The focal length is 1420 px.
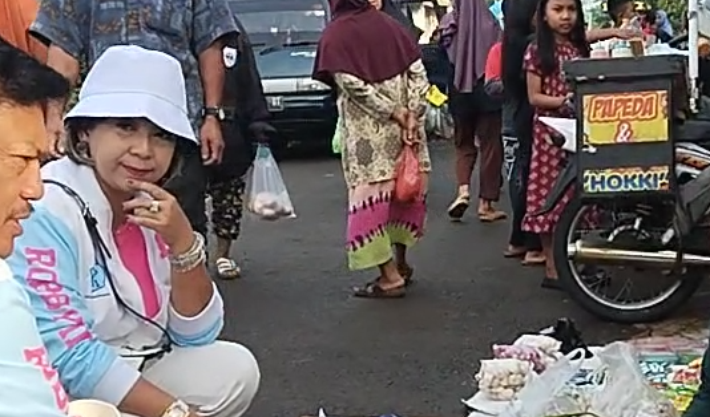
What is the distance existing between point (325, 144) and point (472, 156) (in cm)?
602

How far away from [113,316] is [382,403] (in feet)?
6.41

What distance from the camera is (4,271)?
209 centimetres

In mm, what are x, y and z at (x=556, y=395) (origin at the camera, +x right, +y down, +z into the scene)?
(707, 655, 4916)

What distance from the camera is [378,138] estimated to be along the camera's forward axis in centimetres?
748

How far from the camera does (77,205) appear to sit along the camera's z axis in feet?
11.4

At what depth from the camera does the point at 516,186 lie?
8710 millimetres

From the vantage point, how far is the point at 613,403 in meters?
4.82

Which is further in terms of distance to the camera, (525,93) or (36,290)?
(525,93)

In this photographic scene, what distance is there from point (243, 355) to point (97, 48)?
6.88ft

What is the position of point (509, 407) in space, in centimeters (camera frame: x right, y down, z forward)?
(55, 71, 502)

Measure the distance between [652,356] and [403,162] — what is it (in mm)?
2253

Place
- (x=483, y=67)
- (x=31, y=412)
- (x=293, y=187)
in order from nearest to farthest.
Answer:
(x=31, y=412), (x=483, y=67), (x=293, y=187)

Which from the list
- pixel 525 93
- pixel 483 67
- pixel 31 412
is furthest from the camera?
pixel 483 67

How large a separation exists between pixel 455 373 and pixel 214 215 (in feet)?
8.61

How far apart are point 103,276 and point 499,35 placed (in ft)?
26.3

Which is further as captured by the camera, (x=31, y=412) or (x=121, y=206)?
(x=121, y=206)

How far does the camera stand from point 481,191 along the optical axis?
1067cm

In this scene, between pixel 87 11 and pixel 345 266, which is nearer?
pixel 87 11

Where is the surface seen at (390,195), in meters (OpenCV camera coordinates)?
(0.19, -0.07, 7.47)

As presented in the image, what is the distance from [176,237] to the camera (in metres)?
3.69

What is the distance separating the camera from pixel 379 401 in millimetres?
5468

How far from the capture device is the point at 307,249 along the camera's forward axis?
9391mm
